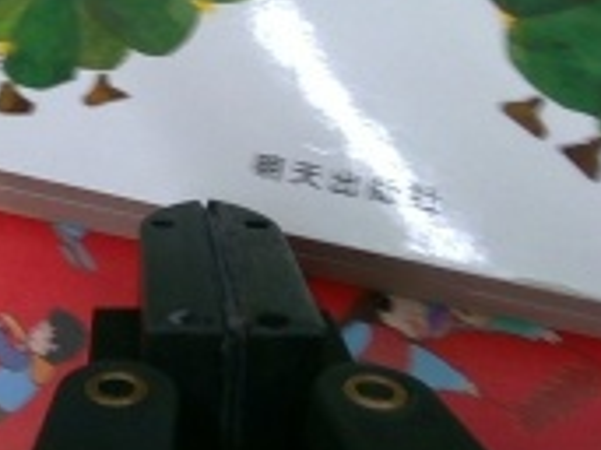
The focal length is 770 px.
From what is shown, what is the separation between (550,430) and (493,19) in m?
0.061

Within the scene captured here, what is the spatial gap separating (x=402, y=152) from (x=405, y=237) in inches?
0.56

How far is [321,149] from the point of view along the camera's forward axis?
0.336 ft

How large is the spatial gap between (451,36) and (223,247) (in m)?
0.061

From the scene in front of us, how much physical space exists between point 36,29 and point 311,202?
0.046 metres

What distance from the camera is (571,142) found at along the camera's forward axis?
118 mm

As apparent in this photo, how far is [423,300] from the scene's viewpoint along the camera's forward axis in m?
0.118

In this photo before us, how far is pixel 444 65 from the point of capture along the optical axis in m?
0.122

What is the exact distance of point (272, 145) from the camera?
0.333 ft

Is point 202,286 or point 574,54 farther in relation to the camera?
point 574,54

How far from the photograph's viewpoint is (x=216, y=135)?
0.330 ft

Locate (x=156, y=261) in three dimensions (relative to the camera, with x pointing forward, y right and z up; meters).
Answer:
(0.076, -0.015, -0.004)

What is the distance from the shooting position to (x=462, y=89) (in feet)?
0.394

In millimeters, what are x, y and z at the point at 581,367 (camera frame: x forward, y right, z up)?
(117, 38, -20)

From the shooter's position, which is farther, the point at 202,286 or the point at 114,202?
the point at 114,202

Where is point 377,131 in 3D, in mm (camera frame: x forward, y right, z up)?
(112, 10, 13)

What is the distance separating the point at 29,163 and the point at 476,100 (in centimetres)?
6.5

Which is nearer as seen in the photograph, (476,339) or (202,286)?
(202,286)

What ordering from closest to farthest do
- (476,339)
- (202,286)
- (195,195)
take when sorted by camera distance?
(202,286)
(195,195)
(476,339)

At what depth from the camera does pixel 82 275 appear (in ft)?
0.377

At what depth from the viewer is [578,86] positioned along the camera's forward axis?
12.2cm

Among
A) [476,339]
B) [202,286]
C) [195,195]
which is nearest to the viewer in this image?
[202,286]
